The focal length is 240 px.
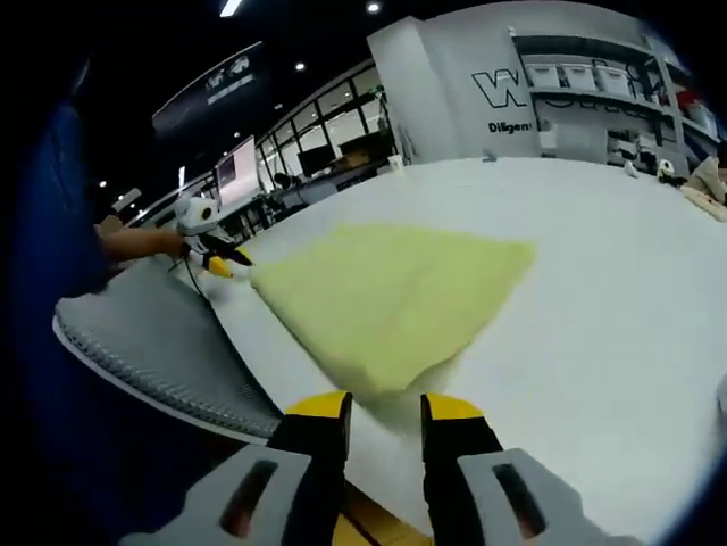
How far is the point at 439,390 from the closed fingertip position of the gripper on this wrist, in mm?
29

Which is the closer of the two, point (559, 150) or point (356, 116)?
point (559, 150)

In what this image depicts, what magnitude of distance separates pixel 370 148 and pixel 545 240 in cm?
287.2

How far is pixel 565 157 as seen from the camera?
4.036ft

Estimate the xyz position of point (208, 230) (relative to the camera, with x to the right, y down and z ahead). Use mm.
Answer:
(-327, -107, 374)

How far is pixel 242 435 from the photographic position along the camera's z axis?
0.11m

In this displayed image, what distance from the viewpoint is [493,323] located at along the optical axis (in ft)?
0.53

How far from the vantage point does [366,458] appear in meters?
0.11

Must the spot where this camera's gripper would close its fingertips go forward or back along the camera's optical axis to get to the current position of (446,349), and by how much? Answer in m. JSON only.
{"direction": "forward", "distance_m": 0.030}

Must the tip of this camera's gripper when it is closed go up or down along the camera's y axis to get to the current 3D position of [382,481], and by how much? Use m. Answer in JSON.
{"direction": "down", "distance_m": 0.046}

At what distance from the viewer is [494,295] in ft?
0.61

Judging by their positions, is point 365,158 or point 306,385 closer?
point 306,385

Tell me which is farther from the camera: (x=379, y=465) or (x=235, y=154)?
(x=235, y=154)

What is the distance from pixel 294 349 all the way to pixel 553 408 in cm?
20.7

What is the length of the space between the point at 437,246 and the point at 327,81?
15.147 ft

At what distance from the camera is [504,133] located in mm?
1964

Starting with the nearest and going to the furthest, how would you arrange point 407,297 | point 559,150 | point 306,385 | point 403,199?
point 306,385, point 407,297, point 403,199, point 559,150

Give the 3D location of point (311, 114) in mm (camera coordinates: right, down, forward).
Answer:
(-1308, -3427, 3793)

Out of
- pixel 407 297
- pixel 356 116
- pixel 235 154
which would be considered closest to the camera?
pixel 407 297

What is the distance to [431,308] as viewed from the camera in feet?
0.65

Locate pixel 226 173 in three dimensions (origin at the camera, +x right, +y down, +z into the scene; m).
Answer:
(-0.673, -0.500, 0.834)

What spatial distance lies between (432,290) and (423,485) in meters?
0.16

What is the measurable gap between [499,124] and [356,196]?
2336 millimetres

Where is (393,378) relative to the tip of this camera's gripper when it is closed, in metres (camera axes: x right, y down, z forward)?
(0.000, 0.007, 0.024)

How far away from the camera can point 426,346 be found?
165mm

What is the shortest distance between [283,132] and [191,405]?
20.088 feet

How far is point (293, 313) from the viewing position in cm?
25.3
